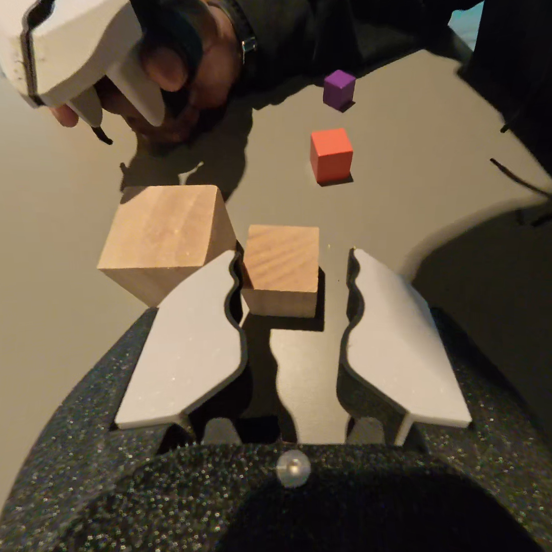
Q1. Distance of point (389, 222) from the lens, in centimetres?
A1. Roughly 19.5cm

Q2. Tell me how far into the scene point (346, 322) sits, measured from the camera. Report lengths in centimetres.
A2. Roughly 16.5cm

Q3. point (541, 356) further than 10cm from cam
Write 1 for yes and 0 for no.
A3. 1

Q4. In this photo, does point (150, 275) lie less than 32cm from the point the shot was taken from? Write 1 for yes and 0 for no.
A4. 1

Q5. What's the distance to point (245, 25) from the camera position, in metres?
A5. Roughly 0.228m

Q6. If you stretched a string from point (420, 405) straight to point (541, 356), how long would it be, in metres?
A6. Roughly 0.143m

